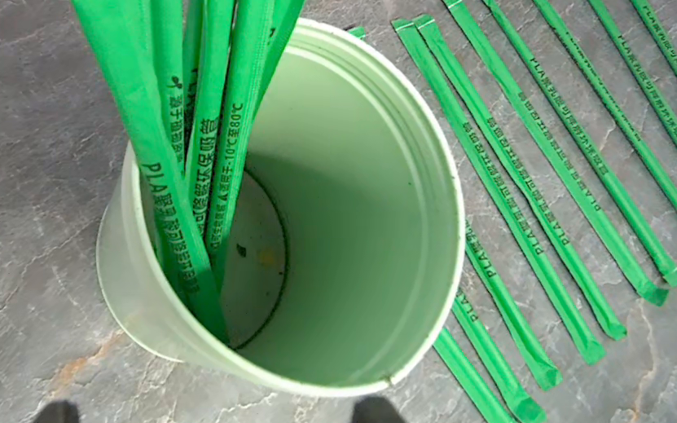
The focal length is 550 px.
* **the surface at 67,240 depth value (cm):** 26.9
* **the surface at 577,307 depth value (cm):** 41.0
* **the surface at 28,24 depth value (cm):** 27.5
* **the surface at 570,165 depth value (cm):** 42.9
* **the surface at 91,161 depth value (cm):** 28.1
